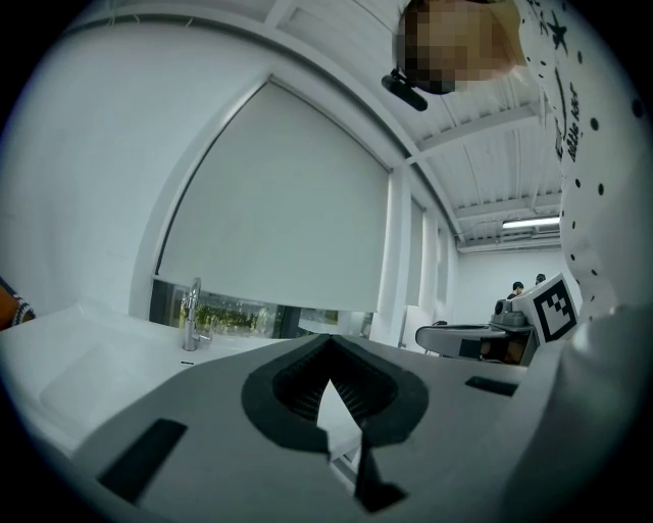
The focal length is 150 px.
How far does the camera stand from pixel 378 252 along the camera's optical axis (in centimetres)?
137.3

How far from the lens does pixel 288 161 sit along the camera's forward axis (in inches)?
34.06

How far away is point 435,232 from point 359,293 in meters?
1.76

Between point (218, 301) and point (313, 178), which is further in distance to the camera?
point (313, 178)

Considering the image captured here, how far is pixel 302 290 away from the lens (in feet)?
2.93

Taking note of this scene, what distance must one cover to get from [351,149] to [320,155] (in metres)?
0.42

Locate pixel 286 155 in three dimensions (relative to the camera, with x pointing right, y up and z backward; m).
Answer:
(-0.267, 0.659, -0.856)

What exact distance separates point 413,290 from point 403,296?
2.170ft

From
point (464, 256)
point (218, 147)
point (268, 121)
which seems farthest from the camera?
point (464, 256)

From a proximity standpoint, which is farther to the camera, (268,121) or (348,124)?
(348,124)

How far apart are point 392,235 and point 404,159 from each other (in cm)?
101.8

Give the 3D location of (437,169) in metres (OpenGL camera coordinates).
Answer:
(1.574, 1.306, -1.768)

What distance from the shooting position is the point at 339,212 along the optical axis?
3.616 ft

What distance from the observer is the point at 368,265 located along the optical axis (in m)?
1.28

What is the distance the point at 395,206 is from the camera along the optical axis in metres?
1.51

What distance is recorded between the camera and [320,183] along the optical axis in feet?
3.33

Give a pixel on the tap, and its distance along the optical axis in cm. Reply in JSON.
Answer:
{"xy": [192, 313], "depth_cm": 37.6}

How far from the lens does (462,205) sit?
7.495 feet
